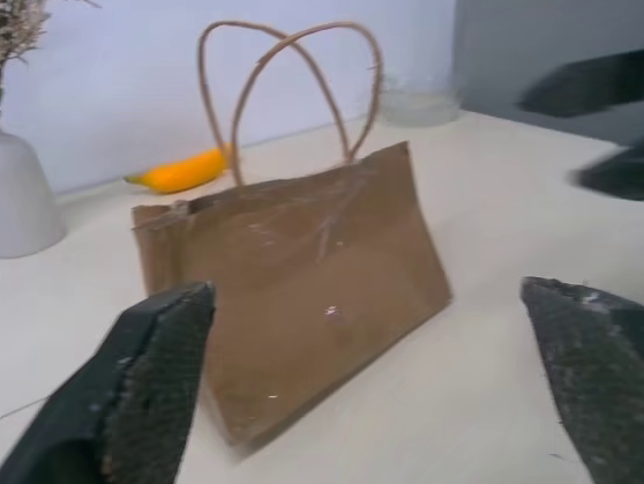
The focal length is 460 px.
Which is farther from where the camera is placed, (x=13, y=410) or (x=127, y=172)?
(x=127, y=172)

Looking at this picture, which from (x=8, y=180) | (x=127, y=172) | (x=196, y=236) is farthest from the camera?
(x=127, y=172)

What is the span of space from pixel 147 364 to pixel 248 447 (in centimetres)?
22.6

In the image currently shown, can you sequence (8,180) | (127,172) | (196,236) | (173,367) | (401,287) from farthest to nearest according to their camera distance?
(127,172)
(8,180)
(401,287)
(196,236)
(173,367)

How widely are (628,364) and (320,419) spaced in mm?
240

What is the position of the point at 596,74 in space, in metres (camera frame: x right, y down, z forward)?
(0.127, -0.078, 0.209)

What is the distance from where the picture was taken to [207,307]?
98 millimetres

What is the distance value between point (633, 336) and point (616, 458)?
0.019 meters

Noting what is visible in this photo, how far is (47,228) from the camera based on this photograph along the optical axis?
0.510 meters

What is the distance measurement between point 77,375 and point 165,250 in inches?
6.13

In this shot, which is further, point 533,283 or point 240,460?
point 240,460

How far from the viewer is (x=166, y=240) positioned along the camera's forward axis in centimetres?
21.6

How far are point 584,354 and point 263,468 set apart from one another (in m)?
0.225

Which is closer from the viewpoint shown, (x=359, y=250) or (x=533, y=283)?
(x=533, y=283)

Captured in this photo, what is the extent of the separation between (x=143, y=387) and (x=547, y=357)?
75 millimetres

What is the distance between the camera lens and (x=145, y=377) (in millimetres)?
67

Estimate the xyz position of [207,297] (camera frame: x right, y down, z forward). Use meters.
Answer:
(-0.024, 0.012, 0.099)

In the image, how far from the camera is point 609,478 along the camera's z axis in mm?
71

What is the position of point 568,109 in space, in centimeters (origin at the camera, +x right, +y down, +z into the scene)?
(11.6, -6.2, 21.3)

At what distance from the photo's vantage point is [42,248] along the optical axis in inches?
20.05

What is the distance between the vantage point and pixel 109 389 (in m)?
0.062

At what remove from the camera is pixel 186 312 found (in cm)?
8.5

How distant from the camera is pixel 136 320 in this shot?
2.98 inches
